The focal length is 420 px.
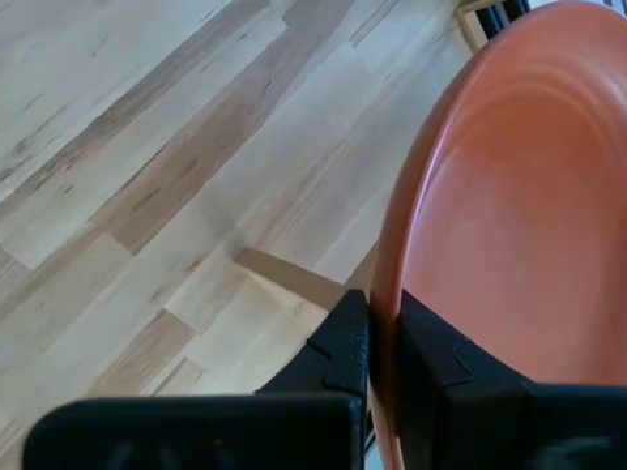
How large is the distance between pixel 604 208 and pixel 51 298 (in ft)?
1.133

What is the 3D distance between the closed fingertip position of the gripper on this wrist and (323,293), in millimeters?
159

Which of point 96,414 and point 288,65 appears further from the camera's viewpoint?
point 288,65

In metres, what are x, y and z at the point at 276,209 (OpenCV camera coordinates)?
(-0.034, -0.024, 0.396)

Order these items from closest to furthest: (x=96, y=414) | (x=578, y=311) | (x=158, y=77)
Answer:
(x=96, y=414) < (x=578, y=311) < (x=158, y=77)

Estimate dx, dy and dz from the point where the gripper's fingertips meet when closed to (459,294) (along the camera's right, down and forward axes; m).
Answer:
(0.033, 0.001, 0.031)

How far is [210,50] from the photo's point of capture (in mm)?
344

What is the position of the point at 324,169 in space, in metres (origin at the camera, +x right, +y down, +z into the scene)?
(0.012, -0.065, 0.418)

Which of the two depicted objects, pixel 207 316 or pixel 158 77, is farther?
pixel 207 316

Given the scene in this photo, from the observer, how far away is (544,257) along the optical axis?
164 millimetres

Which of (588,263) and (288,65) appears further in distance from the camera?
(288,65)

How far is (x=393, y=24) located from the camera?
0.437 metres

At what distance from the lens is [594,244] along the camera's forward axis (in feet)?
0.580

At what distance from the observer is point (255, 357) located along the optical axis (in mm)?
406

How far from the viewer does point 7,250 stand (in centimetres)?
29.3

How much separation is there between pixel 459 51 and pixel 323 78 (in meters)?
0.202

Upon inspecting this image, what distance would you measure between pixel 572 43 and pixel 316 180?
291 millimetres

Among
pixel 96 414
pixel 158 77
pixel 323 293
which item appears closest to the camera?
pixel 96 414

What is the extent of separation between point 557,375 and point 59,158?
0.325 meters

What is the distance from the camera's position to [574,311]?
6.84 inches

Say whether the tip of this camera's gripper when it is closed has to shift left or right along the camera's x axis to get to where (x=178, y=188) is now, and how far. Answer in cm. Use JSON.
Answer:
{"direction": "left", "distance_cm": 12.5}

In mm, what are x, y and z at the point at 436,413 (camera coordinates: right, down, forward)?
(19, 27, 62)

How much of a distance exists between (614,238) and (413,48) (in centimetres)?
34.5

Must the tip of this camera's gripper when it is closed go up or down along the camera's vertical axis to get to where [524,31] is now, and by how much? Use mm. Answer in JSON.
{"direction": "up", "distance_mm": 79}

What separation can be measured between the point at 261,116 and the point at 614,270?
0.953 ft

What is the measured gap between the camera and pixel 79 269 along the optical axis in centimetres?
31.7

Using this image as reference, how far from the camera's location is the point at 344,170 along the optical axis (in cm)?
43.1
